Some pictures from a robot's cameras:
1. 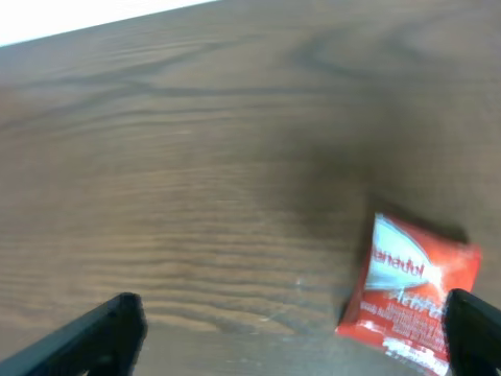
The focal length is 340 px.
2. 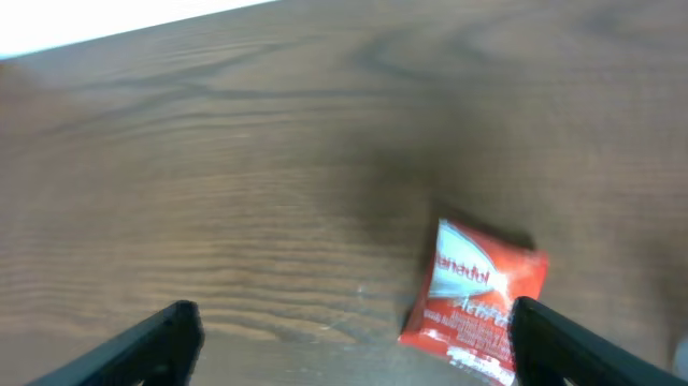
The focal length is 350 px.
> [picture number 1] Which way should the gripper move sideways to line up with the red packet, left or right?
right
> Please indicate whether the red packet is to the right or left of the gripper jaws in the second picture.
right
